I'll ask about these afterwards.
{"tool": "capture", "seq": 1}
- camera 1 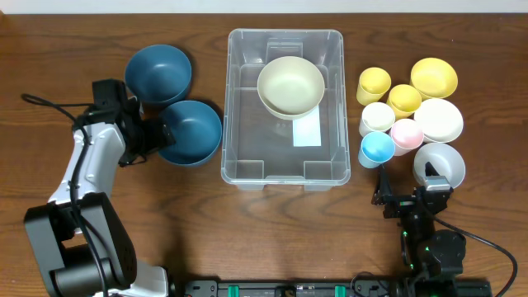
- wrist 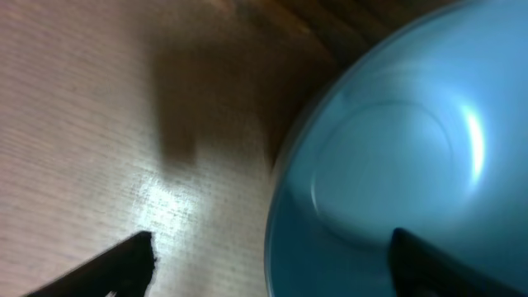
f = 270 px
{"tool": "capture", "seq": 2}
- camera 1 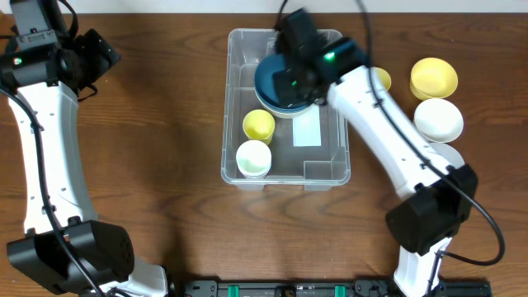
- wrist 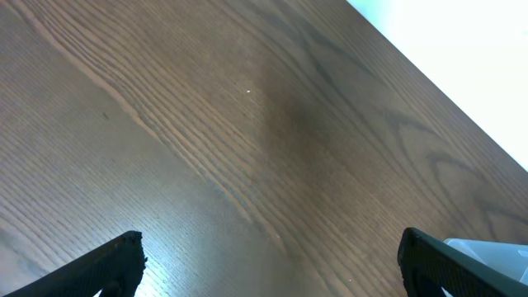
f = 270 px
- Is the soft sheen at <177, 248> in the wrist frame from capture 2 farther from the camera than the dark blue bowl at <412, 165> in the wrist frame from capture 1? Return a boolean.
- True
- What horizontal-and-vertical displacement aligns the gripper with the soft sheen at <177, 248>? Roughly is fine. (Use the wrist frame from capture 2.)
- Left 11 cm / down 18 cm.
